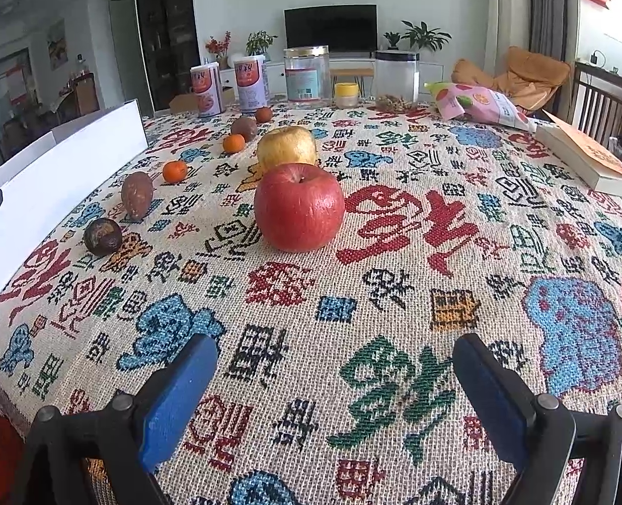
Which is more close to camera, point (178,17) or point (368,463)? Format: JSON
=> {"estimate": "point (368,463)"}
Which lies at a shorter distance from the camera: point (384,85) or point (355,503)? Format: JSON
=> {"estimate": "point (355,503)"}
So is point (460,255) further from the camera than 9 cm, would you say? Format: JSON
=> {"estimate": true}
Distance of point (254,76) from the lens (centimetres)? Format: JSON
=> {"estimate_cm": 52.3}
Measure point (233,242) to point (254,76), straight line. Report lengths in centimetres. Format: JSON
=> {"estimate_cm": 43.3}
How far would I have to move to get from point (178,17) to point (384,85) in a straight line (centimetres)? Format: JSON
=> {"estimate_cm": 319.4}
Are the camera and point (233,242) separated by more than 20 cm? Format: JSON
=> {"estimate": true}
